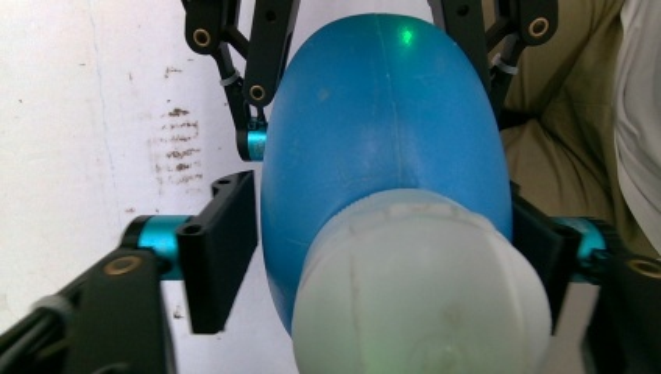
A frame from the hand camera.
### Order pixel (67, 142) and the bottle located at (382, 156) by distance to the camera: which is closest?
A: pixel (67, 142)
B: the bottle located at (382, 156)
B

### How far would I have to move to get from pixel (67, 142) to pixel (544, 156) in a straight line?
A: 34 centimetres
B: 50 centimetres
B

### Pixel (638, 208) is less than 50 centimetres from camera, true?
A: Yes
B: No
A

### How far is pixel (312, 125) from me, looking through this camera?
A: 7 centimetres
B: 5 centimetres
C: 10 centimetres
A

